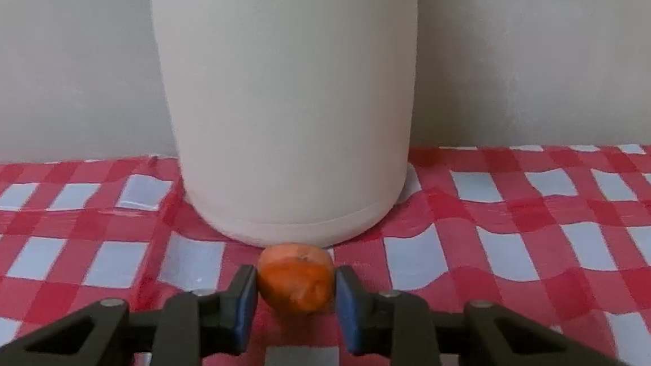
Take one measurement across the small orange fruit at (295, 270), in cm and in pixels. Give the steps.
Physical size ~ 2.6 cm
Endpoints: (294, 315), (297, 243)
Size in pixels = sqrt((297 - 294)**2 + (315 - 243)**2) = 72 px
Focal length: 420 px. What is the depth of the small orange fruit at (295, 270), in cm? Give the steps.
Distance from the camera = focal length * physical size / size in pixels = 420 * 2.6 / 72 = 15.2 cm
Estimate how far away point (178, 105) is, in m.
0.191
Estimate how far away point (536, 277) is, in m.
0.181
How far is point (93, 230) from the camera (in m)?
0.230
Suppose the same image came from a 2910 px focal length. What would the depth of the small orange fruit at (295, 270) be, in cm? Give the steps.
Distance from the camera = focal length * physical size / size in pixels = 2910 * 2.6 / 72 = 105.1 cm
